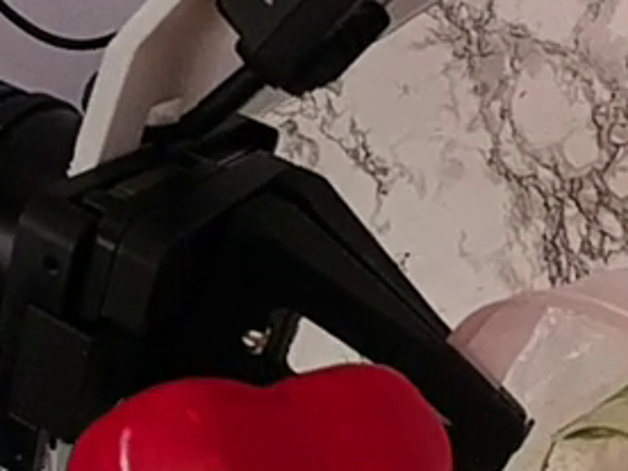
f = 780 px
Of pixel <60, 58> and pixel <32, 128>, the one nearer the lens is pixel <32, 128>.
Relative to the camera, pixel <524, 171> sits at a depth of 49 centimeters.
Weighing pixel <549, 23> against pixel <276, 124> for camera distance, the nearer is pixel <549, 23>.
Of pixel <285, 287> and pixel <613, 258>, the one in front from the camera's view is pixel <285, 287>.
